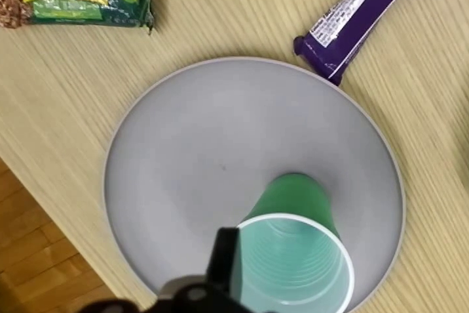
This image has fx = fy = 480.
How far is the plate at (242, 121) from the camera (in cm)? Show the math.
Actual span ≈ 25.8 cm
Opposite edges: (106, 165), (403, 195)
Apparent span = √((403 - 106)² + (195 - 165)²) = 299 px
Distance = focal length · actual span / apparent span = 480 · 25.8 / 299 = 41.4 cm
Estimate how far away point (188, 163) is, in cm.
41.9
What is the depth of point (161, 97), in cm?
39.5
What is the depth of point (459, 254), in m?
0.418
